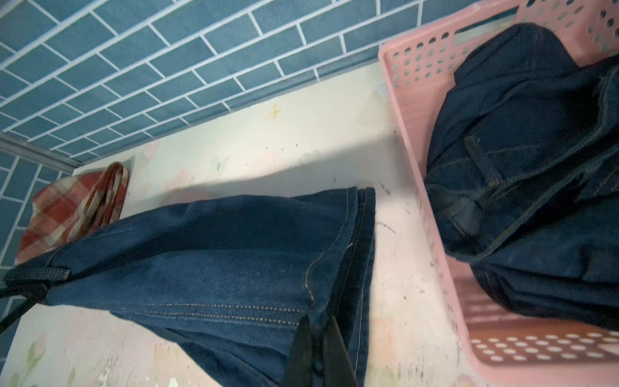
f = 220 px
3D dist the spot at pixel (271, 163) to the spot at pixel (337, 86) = 17.7 centimeters
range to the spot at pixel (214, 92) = 46.7 centimeters
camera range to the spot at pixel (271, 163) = 39.4 centimeters
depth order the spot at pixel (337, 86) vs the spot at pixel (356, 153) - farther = the spot at pixel (337, 86)
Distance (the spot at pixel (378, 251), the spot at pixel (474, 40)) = 28.8 centimeters
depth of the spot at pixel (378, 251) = 28.8 centimeters
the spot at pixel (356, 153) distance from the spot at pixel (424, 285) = 19.5 centimeters
